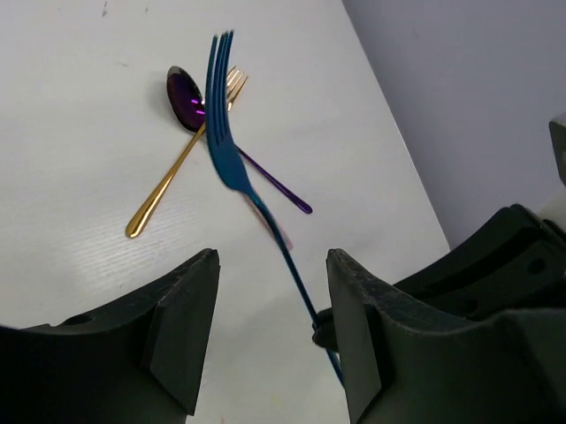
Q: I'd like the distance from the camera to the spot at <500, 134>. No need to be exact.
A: Depth: 58cm.
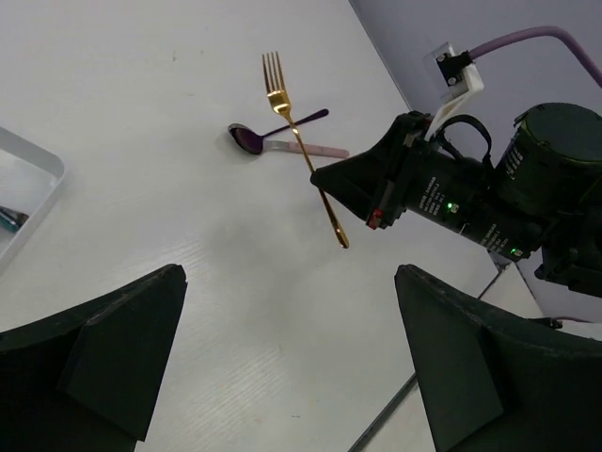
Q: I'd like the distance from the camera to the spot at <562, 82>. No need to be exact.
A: Depth: 61cm.
